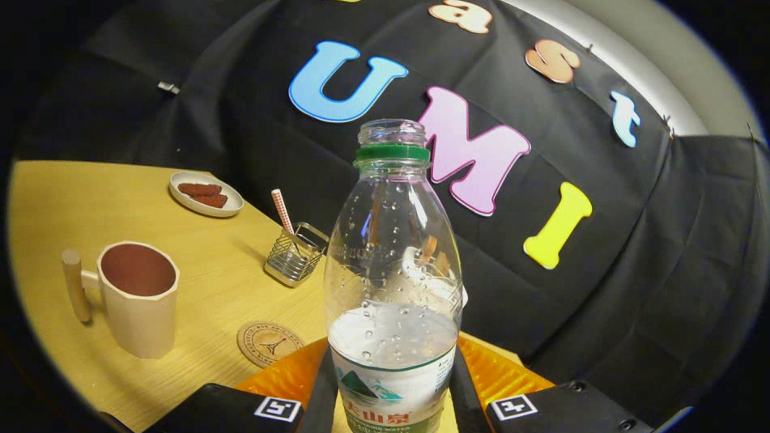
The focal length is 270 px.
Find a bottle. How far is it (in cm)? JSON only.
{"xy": [393, 290], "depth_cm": 9.6}
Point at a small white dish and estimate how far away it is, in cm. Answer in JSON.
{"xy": [185, 176], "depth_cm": 55.0}
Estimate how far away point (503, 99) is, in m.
0.654
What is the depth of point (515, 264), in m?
0.722
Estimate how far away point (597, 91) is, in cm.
63.7
